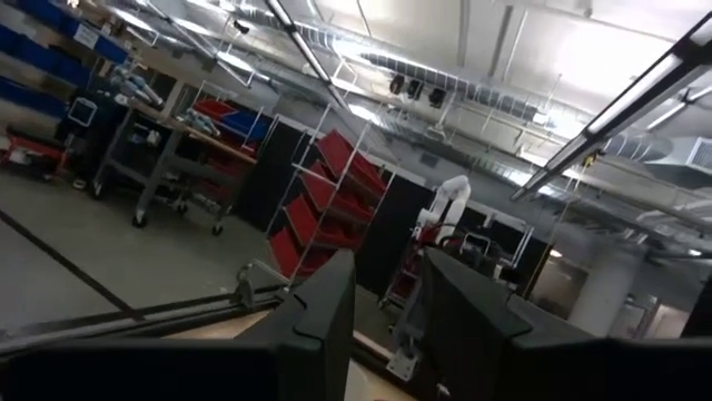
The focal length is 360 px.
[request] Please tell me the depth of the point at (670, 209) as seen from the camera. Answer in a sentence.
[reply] The camera is separated from the point at (670, 209) by 3.50 meters.
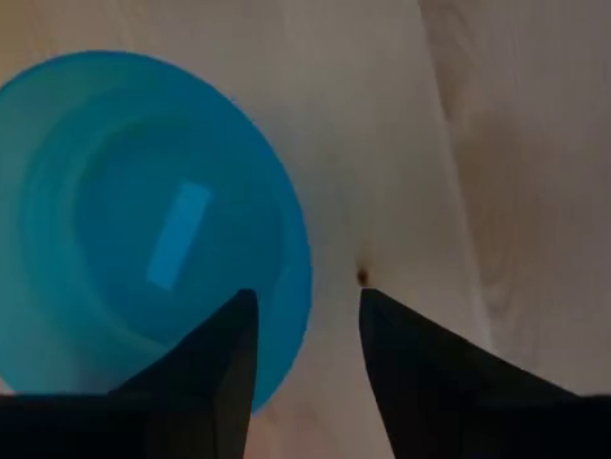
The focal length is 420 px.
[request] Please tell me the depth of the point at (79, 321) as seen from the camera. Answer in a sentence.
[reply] The camera is separated from the point at (79, 321) by 0.15 meters.
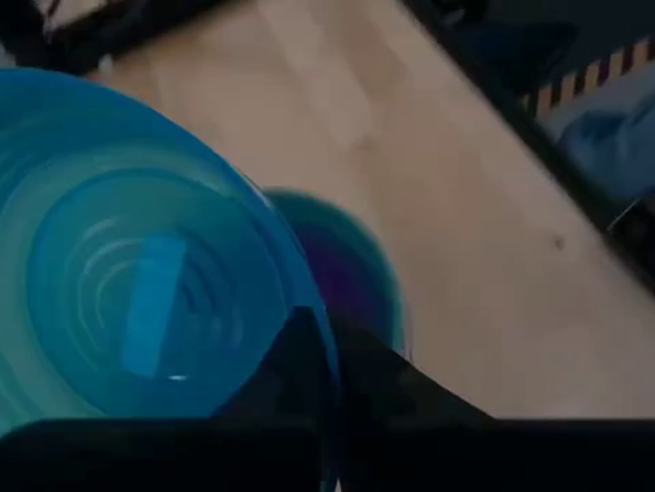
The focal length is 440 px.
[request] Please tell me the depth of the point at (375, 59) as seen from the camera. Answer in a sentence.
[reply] The camera is separated from the point at (375, 59) by 0.41 meters.
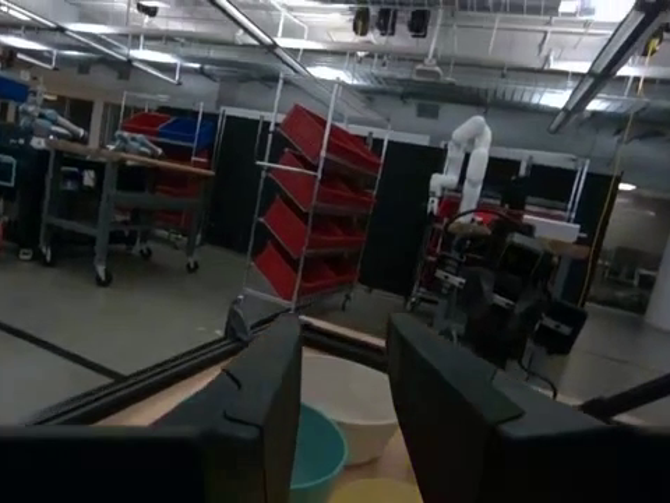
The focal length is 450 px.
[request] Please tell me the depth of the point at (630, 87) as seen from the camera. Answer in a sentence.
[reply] The camera is separated from the point at (630, 87) by 3.91 meters.
